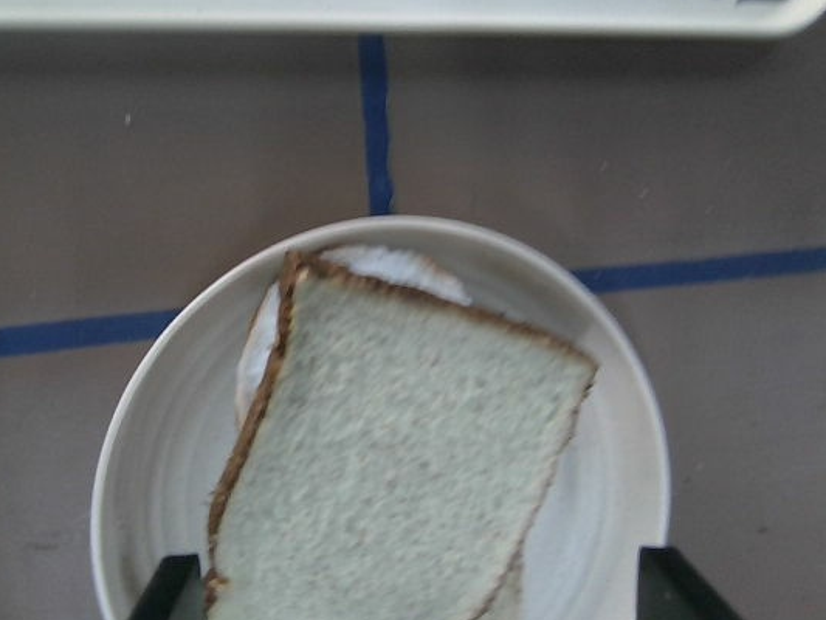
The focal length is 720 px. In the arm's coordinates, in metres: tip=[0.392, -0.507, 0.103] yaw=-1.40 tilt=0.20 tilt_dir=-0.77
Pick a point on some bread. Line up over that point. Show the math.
Bread: at (369, 523)
Spot straight below the gripper: (367, 494)
Error right in the picture ≈ 0.001 m
Error up in the picture ≈ -0.010 m
Picture right, in the arm's axes = (cos(yaw), sin(yaw)) = (cos(-1.40), sin(-1.40)) = (0.170, -0.985)
Picture up, in the arm's axes = (-sin(yaw), cos(yaw)) = (0.985, 0.170)
Move = error right × picture right + error up × picture up = 0.001 × (0.170, -0.985) + (-0.010) × (0.985, 0.170) = (-0.010, -0.003) m
New position = tip + move = (0.392, -0.507) + (-0.010, -0.003) = (0.382, -0.510) m
Length of the move = √((-0.010)² + (-0.003)²) = 0.010 m
Lined up already (within 0.02 m)? 0.010 < 0.02, so yes
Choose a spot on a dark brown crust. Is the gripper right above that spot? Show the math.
Dark brown crust: at (301, 264)
Spot straight below the gripper: (367, 494)
Error right in the picture ≈ -0.020 m
Error up in the picture ≈ 0.070 m
Picture right, in the arm's axes = (cos(yaw), sin(yaw)) = (cos(-1.40), sin(-1.40)) = (0.170, -0.985)
Picture up, in the arm's axes = (-sin(yaw), cos(yaw)) = (0.985, 0.170)
Move = error right × picture right + error up × picture up = -0.020 × (0.170, -0.985) + 0.070 × (0.985, 0.170) = (0.066, 0.032) m
New position = tip + move = (0.392, -0.507) + (0.066, 0.032) = (0.458, -0.475) m
Length of the move = √(0.066² + 0.032²) = 0.073 m
Lined up (within 0.02 m)? 0.073 ≥ 0.02, so no
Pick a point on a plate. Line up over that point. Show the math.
Plate: at (174, 431)
Spot straight below the gripper: (367, 494)
Error right in the picture ≈ -0.061 m
Error up in the picture ≈ 0.018 m
Picture right, in the arm's axes = (cos(yaw), sin(yaw)) = (cos(-1.40), sin(-1.40)) = (0.170, -0.985)
Picture up, in the arm's axes = (-sin(yaw), cos(yaw)) = (0.985, 0.170)
Move = error right × picture right + error up × picture up = -0.061 × (0.170, -0.985) + 0.018 × (0.985, 0.170) = (0.007, 0.063) m
New position = tip + move = (0.392, -0.507) + (0.007, 0.063) = (0.399, -0.444) m
Length of the move = √(0.007² + 0.063²) = 0.063 m
Lined up already (within 0.02 m)? 0.063 ≥ 0.02, so no
